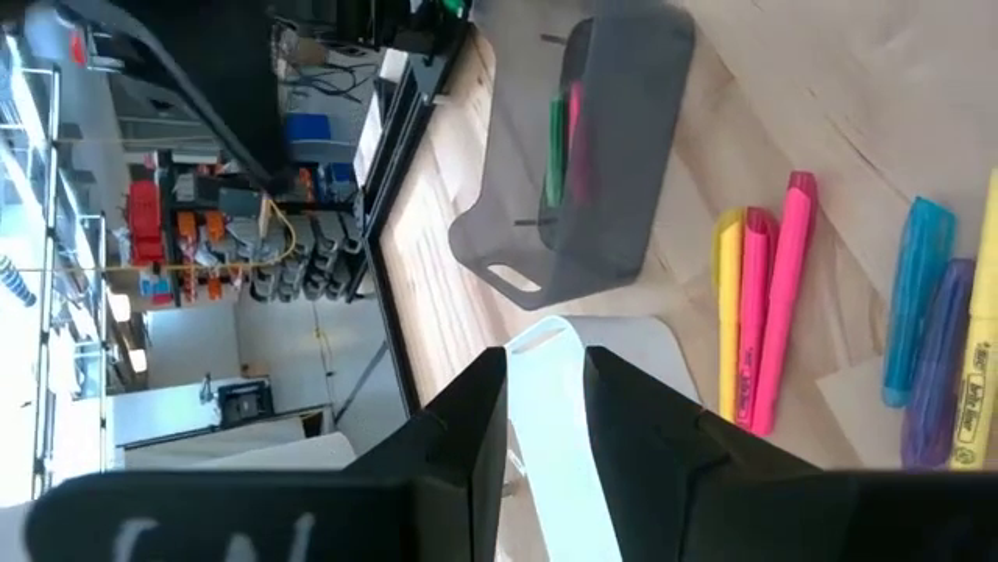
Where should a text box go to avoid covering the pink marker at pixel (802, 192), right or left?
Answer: left
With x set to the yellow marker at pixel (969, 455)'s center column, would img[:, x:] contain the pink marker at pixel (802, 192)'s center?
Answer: no
